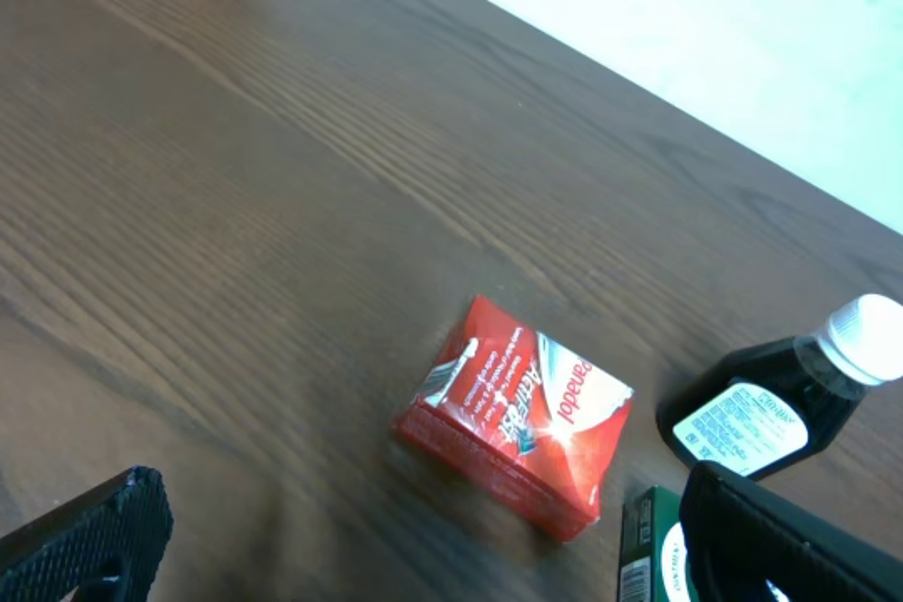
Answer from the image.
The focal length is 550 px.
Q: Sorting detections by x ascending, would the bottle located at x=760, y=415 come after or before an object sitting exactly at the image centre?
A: After.
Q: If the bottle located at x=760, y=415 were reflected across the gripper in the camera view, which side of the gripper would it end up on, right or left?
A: Left.
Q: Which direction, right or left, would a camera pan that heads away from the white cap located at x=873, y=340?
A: Left.
